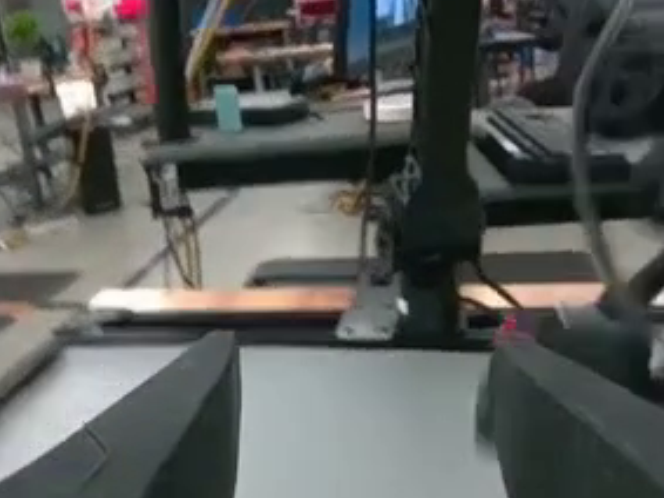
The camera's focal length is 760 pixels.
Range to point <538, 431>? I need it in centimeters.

Somewhere near 9.0 cm.

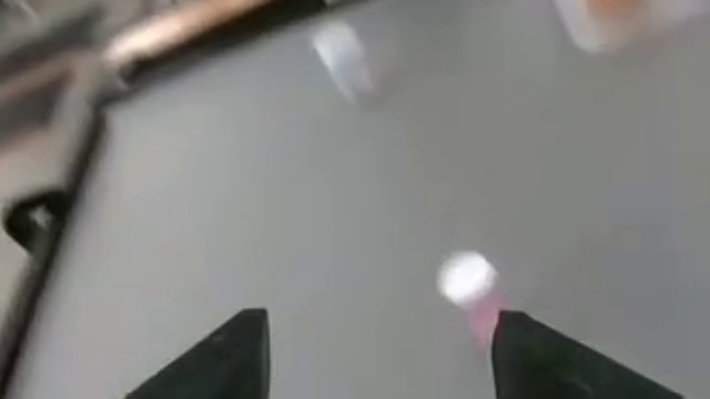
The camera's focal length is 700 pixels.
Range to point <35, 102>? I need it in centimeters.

Somewhere near 302.1 cm.

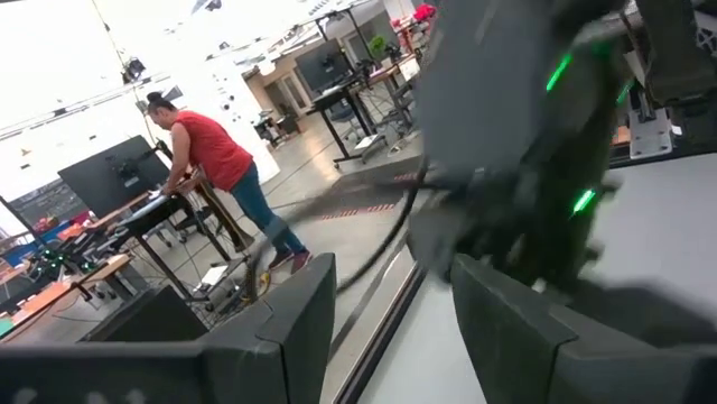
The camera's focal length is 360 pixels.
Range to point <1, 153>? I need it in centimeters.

Somewhere near 358.4 cm.

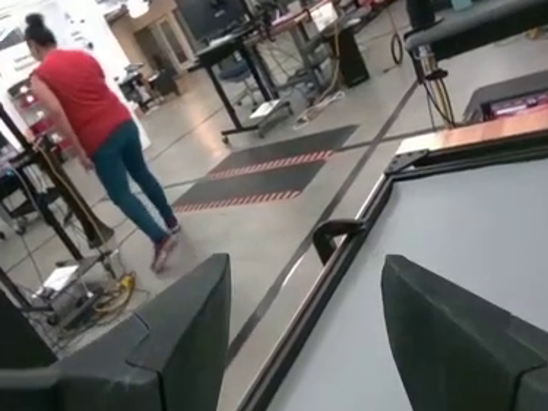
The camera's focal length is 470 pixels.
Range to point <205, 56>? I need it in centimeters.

Somewhere near 409.0 cm.

